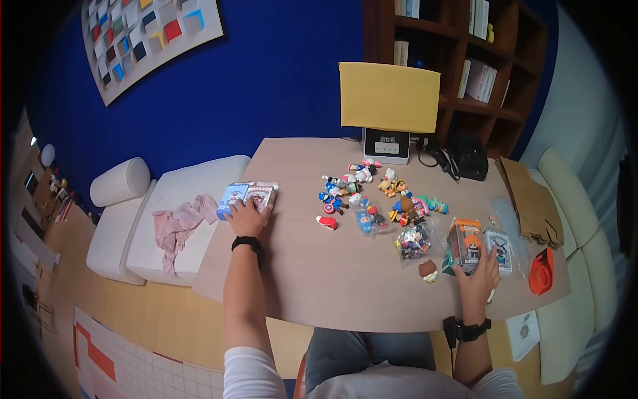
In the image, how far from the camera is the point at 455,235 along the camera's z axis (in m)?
0.400

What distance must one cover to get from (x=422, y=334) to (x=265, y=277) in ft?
1.730

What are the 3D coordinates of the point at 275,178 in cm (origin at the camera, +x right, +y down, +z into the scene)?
(-15.0, -9.3, 65.7)

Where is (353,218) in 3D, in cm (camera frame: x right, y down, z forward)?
(8.5, 2.9, 53.6)

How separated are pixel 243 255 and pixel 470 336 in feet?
1.587

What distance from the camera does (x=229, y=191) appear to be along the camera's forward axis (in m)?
0.591

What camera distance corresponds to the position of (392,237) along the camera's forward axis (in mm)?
491

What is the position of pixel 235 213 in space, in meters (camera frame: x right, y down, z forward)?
(-0.223, 0.017, 0.500)

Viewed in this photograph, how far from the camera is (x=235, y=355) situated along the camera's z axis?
0.213 meters

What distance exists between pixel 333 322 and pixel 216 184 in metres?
1.169

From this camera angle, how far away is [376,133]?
610mm

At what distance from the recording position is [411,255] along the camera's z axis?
443 mm

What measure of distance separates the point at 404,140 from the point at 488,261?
451mm

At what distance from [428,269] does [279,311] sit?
1.151 ft

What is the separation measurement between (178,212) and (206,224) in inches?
9.84

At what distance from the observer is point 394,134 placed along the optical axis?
1.973 ft

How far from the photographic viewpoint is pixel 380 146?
2.059 feet

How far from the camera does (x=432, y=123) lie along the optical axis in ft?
1.731
